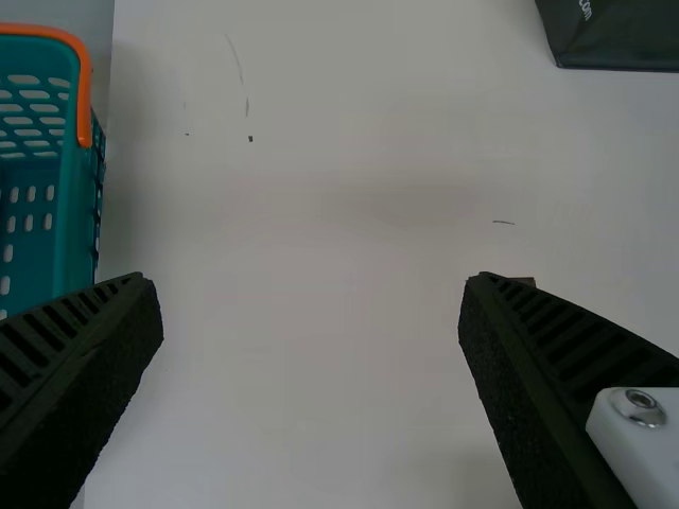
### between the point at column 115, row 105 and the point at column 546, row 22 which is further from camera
The point at column 546, row 22

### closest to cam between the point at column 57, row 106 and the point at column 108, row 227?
The point at column 108, row 227

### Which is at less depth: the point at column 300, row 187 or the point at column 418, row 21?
The point at column 300, row 187

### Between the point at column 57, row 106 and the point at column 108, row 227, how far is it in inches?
6.7in

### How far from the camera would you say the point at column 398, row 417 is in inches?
13.1in

